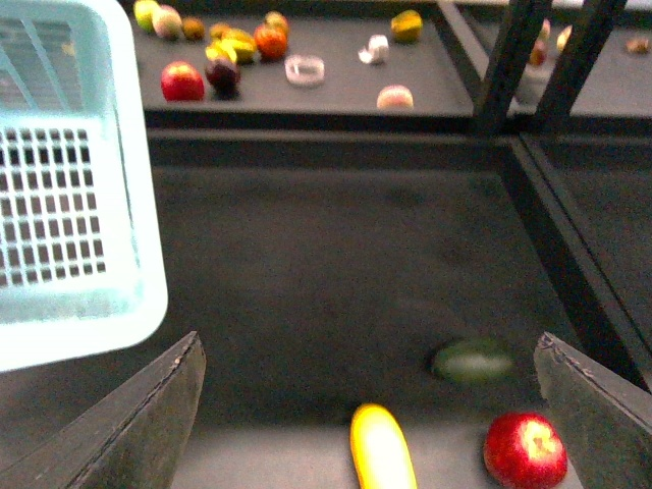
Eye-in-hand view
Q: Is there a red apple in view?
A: yes
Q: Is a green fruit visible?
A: yes
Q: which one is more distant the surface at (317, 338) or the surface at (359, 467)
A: the surface at (317, 338)
